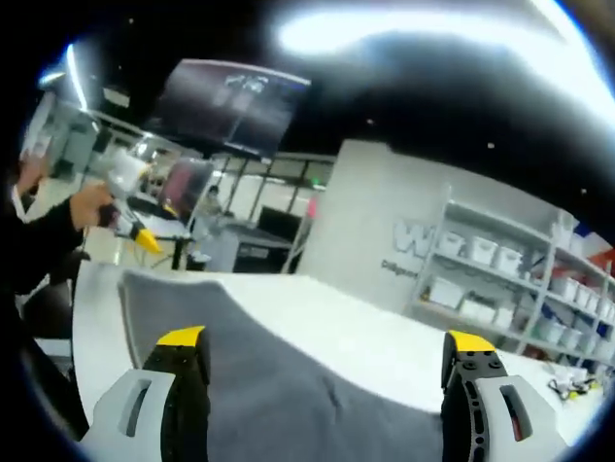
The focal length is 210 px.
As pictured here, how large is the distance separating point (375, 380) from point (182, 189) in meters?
0.82

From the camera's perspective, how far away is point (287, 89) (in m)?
0.62

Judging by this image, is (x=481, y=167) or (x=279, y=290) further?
(x=481, y=167)

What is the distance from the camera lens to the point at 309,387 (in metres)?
0.29

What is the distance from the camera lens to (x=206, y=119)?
1.940ft

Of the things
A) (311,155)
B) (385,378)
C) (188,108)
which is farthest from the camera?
(311,155)

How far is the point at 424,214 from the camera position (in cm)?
281.8

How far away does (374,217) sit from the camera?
127.29 inches

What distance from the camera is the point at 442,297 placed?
2.07 meters

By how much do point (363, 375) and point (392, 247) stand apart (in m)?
2.88

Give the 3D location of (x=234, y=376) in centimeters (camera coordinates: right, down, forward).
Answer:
(-12.4, 23.6, 26.1)

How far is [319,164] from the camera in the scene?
179.12 inches

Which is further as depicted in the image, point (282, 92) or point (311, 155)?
point (311, 155)

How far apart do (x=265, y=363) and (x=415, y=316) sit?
2.76 meters

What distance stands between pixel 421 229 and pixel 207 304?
10.107 feet

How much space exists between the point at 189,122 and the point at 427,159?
11.116ft

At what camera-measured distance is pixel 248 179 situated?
5.68 m

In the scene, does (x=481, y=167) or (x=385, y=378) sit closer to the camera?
(x=385, y=378)

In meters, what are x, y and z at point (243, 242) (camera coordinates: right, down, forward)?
(-0.782, 0.138, 2.436)

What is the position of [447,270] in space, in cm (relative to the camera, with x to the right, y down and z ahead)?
(186.9, 52.2, 227.6)

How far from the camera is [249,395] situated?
0.756ft

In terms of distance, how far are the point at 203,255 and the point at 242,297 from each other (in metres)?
2.31

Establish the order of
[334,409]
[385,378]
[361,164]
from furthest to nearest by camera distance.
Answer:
[361,164] > [385,378] > [334,409]
